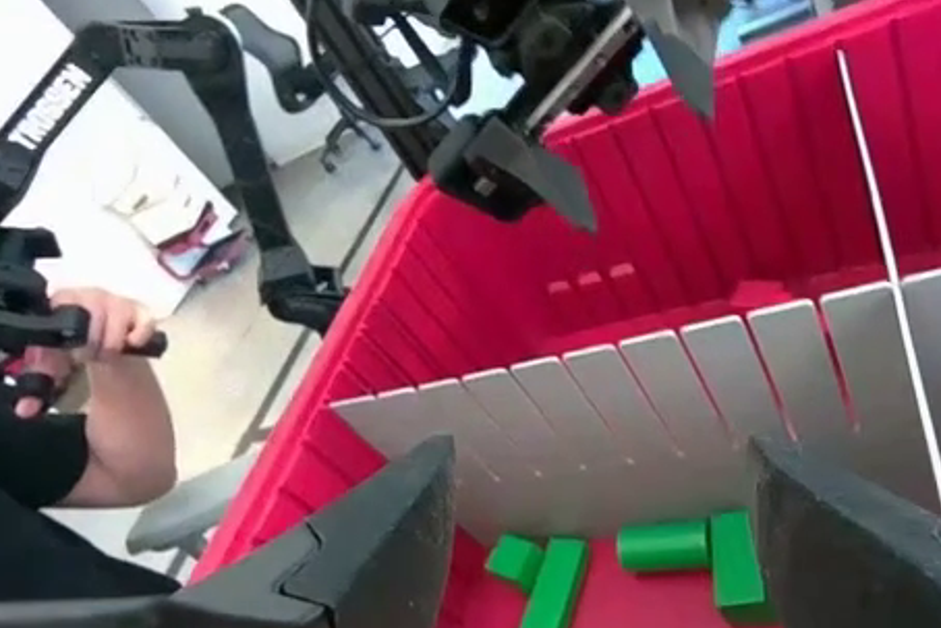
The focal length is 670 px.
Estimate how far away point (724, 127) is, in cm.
46.0
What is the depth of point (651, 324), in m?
0.58
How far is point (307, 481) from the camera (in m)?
0.38
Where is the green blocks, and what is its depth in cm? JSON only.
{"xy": [622, 558], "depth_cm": 42.1}
